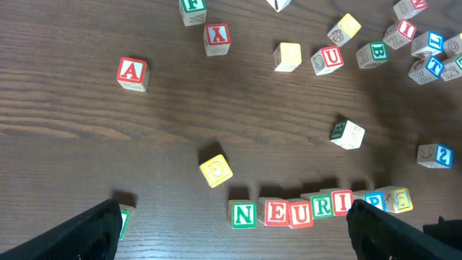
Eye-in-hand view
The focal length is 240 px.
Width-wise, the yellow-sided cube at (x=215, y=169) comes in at 3 cm.
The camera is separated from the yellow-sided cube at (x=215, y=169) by 28 cm.
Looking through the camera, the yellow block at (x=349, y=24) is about 35 cm away.
